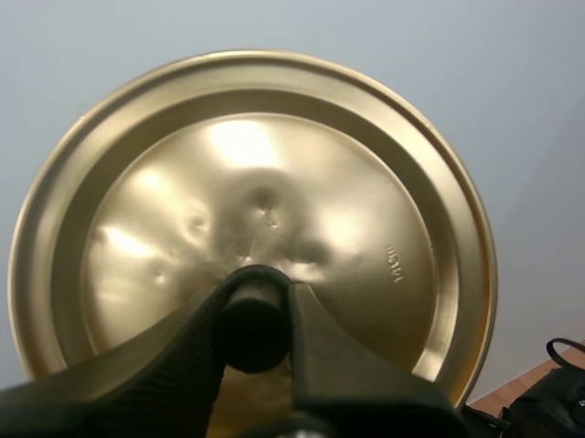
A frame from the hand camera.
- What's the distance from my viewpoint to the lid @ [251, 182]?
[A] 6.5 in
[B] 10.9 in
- [A]
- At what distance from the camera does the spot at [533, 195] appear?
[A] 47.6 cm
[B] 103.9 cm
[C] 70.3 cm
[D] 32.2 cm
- [A]
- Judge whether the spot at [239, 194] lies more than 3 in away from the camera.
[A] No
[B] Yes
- [B]
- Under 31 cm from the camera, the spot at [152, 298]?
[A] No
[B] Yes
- [B]
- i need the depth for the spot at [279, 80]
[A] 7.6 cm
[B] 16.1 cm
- [B]
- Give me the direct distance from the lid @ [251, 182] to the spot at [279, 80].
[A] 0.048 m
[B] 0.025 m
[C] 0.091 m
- [A]
